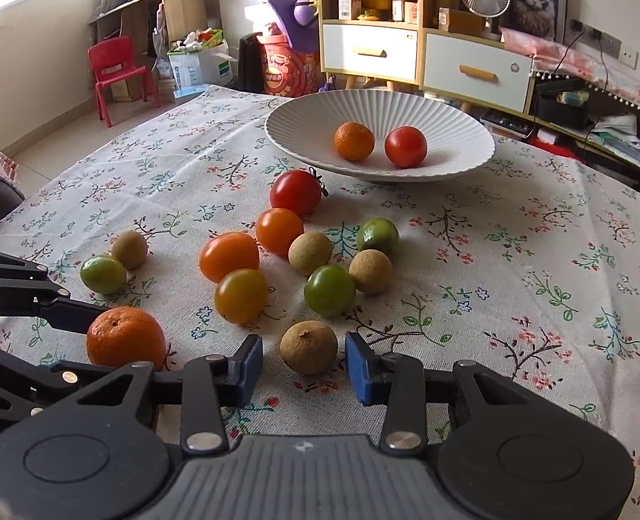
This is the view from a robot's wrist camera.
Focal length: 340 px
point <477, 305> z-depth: 0.179 m
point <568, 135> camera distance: 0.812 m
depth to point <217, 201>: 0.268 m
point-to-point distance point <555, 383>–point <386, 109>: 0.315 m
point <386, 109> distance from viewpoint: 0.344 m
